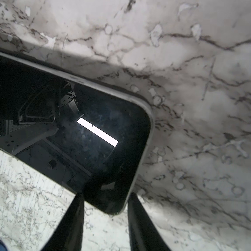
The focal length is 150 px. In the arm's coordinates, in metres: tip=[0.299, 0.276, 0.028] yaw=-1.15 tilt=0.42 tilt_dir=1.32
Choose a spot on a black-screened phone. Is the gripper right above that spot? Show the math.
Black-screened phone: at (56, 118)
Spot straight below the gripper: (107, 195)
Gap right in the picture ≈ -0.037 m
Gap up in the picture ≈ 0.048 m
Picture right, in the arm's axes = (cos(yaw), sin(yaw)) = (cos(-1.15), sin(-1.15)) = (0.408, -0.913)
Picture up, in the arm's axes = (-sin(yaw), cos(yaw)) = (0.913, 0.408)
Move = gap right * picture right + gap up * picture up = -0.037 * (0.408, -0.913) + 0.048 * (0.913, 0.408) = (0.029, 0.053) m
Goal = tip + move = (0.299, 0.276) + (0.029, 0.053) = (0.328, 0.329) m
Distance to move = sqrt(0.029^2 + 0.053^2) = 0.060 m
Lined up (within 0.02 m)? 0.060 >= 0.02, so no
